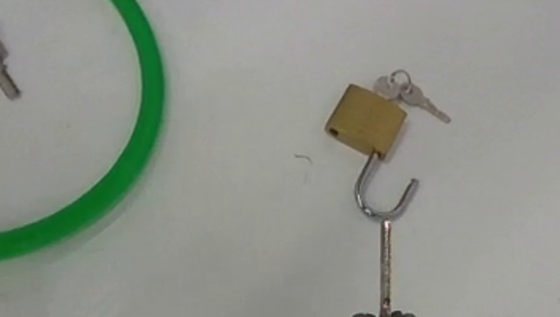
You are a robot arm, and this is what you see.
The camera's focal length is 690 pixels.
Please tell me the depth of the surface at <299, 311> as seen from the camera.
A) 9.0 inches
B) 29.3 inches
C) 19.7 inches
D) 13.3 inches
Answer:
D) 13.3 inches
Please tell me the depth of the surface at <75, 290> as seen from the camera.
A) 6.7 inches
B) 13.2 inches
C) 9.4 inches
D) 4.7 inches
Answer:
B) 13.2 inches
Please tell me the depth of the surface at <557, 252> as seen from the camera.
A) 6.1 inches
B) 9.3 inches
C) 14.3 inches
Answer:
C) 14.3 inches
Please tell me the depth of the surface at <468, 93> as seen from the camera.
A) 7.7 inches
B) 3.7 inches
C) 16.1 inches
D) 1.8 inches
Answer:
C) 16.1 inches
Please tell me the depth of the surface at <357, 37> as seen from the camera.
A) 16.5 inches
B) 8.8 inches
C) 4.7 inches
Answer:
A) 16.5 inches
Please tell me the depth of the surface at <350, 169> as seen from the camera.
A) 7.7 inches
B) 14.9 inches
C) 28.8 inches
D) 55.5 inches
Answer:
B) 14.9 inches
